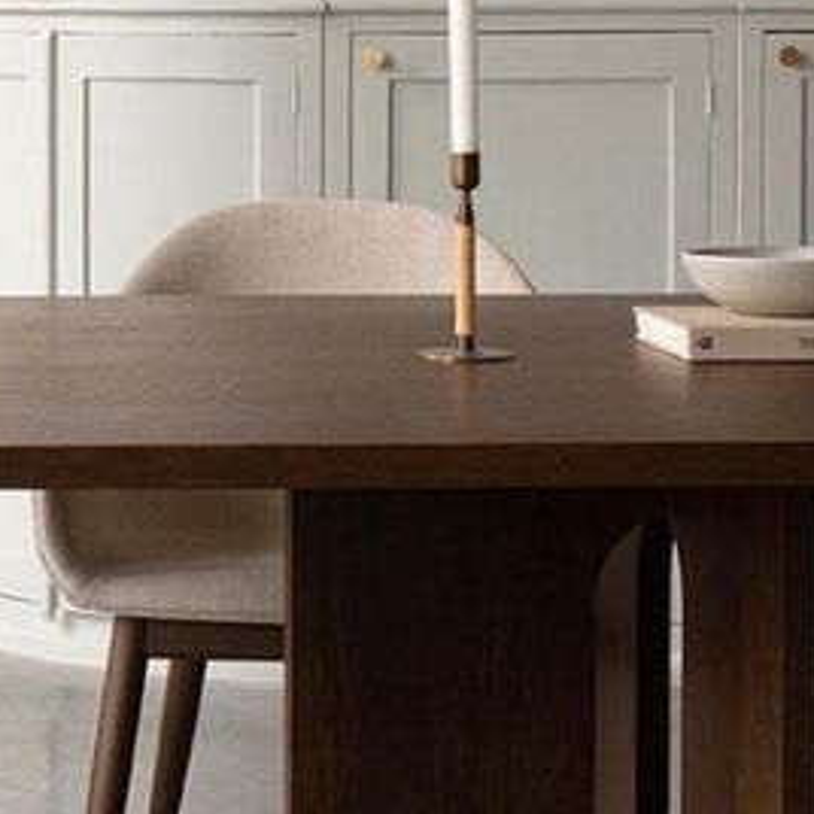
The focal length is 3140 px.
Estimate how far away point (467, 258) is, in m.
2.590
